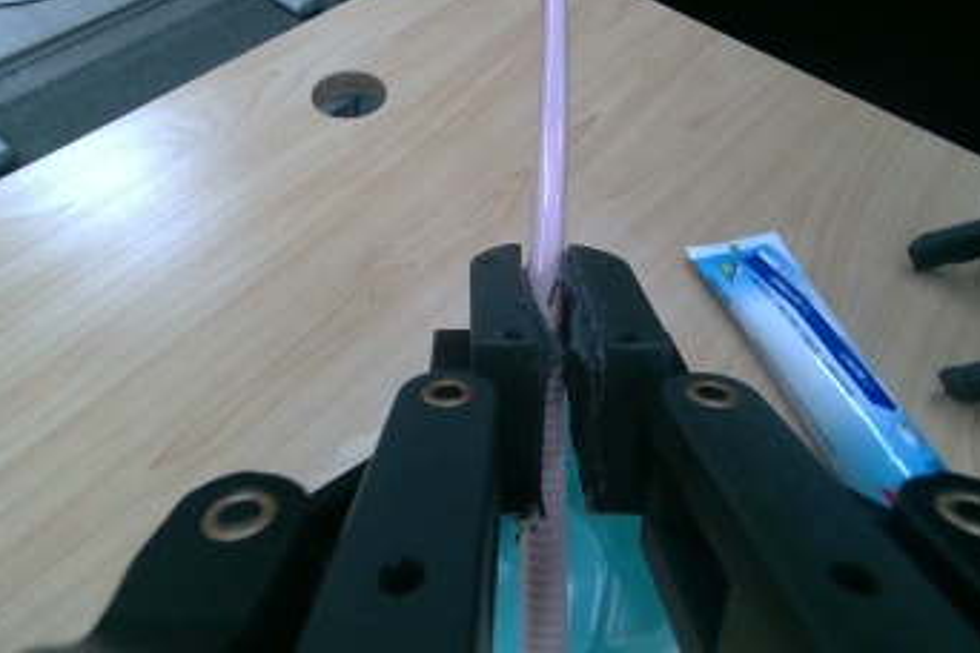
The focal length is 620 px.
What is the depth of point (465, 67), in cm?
43.1
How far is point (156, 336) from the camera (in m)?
0.300
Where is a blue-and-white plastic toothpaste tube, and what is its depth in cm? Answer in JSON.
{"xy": [878, 448], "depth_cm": 26.0}
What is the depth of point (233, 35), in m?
1.431
